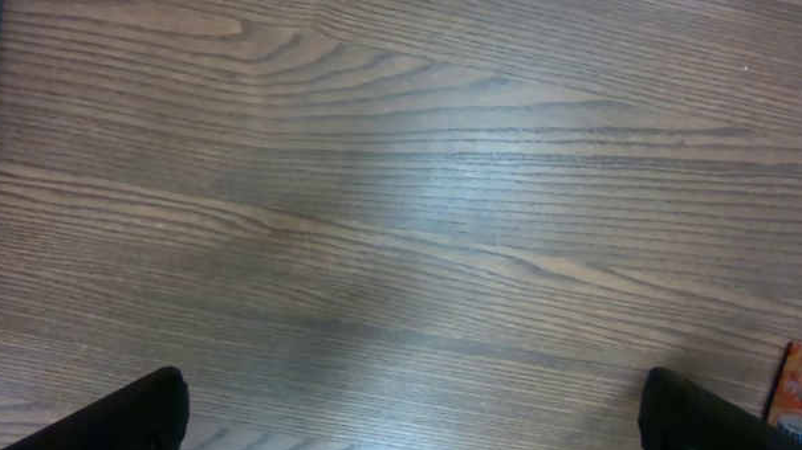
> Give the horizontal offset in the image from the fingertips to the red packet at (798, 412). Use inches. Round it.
11 in to the right
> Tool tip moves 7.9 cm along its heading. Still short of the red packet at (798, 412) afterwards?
yes
